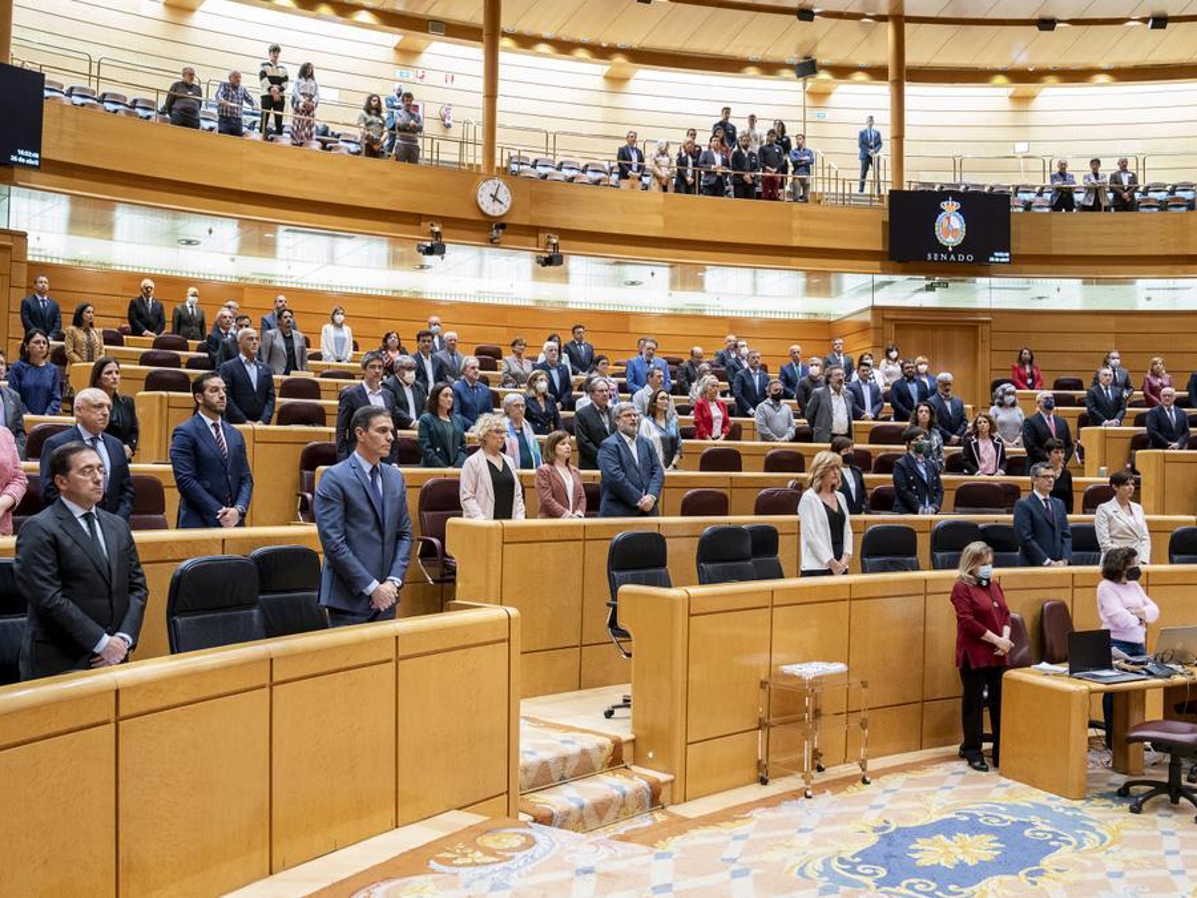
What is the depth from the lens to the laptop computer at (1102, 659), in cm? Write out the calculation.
Opposite edges: (1067, 671), (1131, 671)
Physical span across the line of sight ~ 32.5 cm
Apparent span = 1131 - 1067 = 64 px
Focal length ~ 1190 px
Depth = focal length * physical span / apparent span = 1190 * 32.5 / 64 = 604.3 cm
